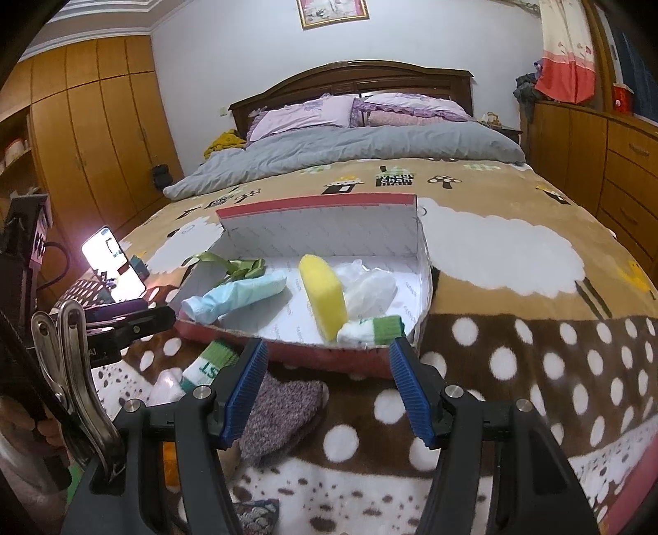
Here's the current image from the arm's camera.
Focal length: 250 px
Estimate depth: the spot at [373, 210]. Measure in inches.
10.9 inches
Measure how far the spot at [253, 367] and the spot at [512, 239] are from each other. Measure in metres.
0.397 metres
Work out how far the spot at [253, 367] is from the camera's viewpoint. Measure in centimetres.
9.4 centimetres
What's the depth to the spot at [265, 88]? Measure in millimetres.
1829 millimetres
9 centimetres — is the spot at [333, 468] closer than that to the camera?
No
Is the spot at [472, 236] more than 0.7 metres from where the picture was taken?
No
